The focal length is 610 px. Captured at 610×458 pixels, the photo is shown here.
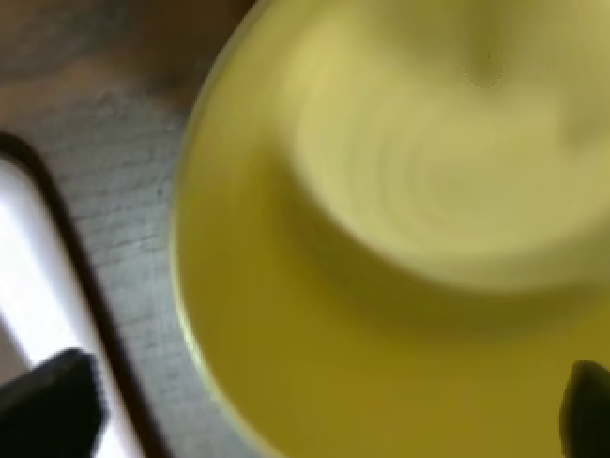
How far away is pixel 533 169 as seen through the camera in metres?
0.138

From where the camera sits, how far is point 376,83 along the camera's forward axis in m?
0.130

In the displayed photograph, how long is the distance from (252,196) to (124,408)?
0.075 m

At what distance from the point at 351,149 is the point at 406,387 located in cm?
5.5

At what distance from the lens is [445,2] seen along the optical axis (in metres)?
0.124

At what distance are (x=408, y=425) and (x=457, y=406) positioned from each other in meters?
0.013

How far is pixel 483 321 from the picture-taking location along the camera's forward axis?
0.492 feet

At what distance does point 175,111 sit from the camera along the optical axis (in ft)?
0.443

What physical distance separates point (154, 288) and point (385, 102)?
2.87 inches

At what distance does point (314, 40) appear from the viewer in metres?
0.125

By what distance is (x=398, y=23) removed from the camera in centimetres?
12.5

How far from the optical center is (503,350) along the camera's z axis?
5.78 inches

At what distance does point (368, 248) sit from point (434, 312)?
0.076 ft

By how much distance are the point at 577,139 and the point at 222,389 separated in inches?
3.69

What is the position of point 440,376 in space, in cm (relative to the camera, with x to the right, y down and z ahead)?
(3.2, 3.4, 14.4)

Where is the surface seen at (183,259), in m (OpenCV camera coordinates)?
(-0.020, 0.005, 0.103)

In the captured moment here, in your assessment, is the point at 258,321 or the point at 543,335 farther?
the point at 543,335

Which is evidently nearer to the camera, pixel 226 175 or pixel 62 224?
pixel 226 175

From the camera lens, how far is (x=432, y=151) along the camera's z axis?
13.6 cm

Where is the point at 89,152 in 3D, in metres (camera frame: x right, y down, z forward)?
(-0.049, -0.017, 0.139)

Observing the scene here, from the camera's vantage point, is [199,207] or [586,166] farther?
[586,166]
